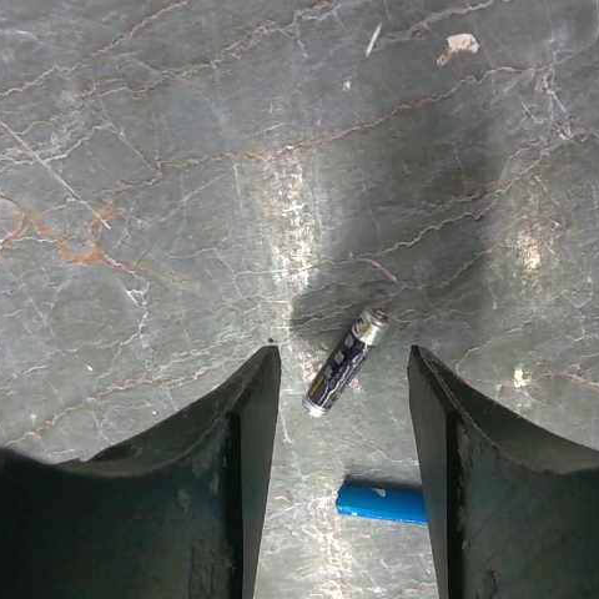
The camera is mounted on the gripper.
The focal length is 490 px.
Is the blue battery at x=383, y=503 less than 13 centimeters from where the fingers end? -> yes
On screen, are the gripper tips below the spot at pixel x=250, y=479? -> No.
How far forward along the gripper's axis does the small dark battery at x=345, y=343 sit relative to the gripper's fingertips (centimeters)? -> Looks like 0.6 centimeters.
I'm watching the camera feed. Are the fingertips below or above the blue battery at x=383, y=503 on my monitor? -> The fingertips appear above the blue battery at x=383, y=503 in the photo.
